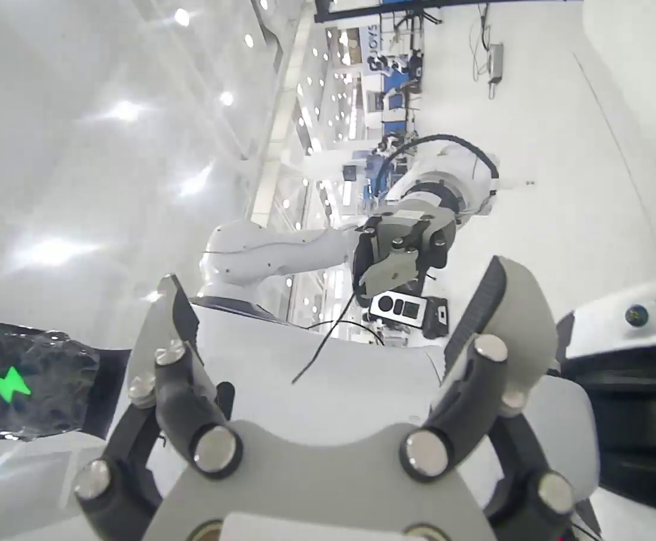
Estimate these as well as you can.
estimated depth of point (41, 34):
2.24 m
estimated depth of point (40, 468):
2.33 m
estimated depth of point (598, 402):
0.64 m
